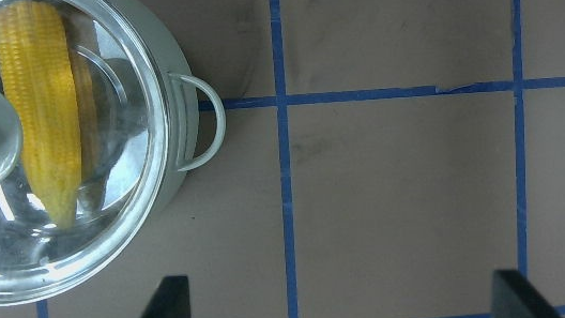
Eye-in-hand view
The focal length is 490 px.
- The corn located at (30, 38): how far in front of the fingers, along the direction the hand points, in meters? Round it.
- 0.22 m ahead.
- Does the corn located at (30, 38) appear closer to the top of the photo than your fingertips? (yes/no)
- Yes.
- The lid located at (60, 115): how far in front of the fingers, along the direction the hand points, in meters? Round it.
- 0.23 m ahead.
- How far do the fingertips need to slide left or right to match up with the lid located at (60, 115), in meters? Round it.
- Approximately 0.20 m left.
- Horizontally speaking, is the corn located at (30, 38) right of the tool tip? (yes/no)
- No
